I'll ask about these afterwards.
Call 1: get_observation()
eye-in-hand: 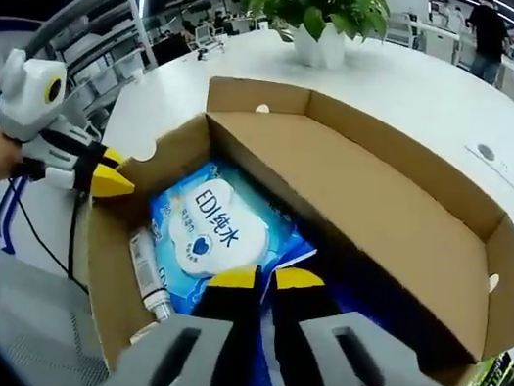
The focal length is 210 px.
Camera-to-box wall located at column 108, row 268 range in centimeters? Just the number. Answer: 13.0
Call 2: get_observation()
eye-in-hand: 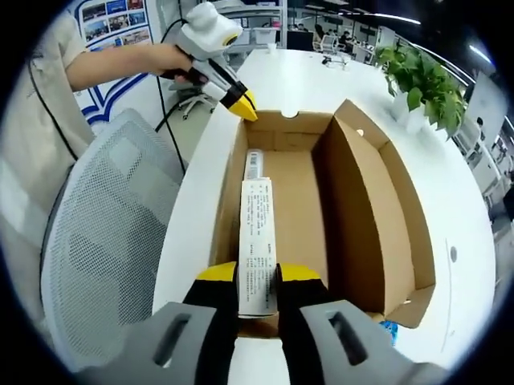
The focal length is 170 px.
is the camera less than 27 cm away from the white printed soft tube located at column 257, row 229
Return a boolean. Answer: True
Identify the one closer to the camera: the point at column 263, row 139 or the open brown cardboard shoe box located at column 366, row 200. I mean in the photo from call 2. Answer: open brown cardboard shoe box located at column 366, row 200
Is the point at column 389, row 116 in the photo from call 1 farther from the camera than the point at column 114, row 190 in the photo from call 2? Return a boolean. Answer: True
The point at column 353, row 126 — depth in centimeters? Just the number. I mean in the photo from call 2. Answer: 25.9
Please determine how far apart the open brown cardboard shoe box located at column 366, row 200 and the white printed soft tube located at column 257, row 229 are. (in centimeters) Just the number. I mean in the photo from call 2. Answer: 12.5
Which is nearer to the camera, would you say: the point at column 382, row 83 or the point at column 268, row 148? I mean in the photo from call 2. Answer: point at column 268, row 148
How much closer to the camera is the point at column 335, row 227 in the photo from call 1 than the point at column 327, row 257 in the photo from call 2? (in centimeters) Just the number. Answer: 11.1
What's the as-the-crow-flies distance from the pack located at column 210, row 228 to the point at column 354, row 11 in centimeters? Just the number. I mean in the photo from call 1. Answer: 50.3
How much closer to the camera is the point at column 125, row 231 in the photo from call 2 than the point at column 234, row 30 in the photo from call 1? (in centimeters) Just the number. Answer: 429.4
